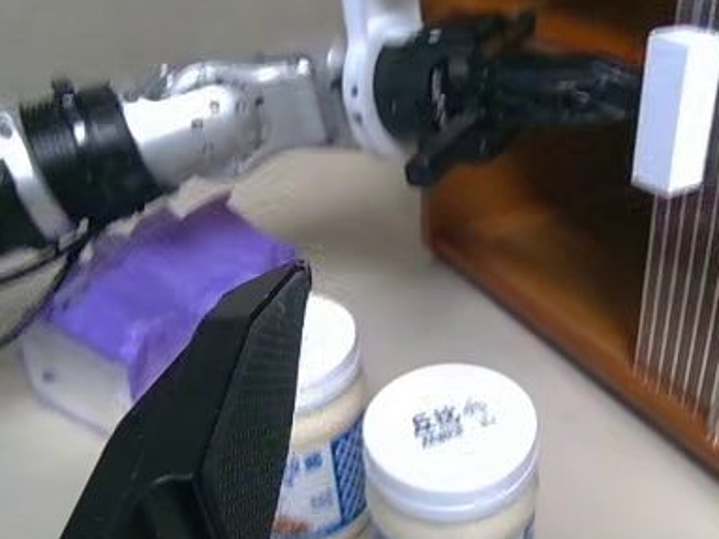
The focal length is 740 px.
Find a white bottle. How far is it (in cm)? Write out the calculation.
Pixel: (447, 431)
Edges: (368, 489), (535, 489)
Size in pixels = 535 - 368 = 167 px
Actual size ≈ 5.2 cm
Depth = focal length × actual size / size in pixels = 740 × 5.2 / 167 = 23.0 cm
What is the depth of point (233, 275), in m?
0.36
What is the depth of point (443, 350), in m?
0.41
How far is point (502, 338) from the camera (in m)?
0.41
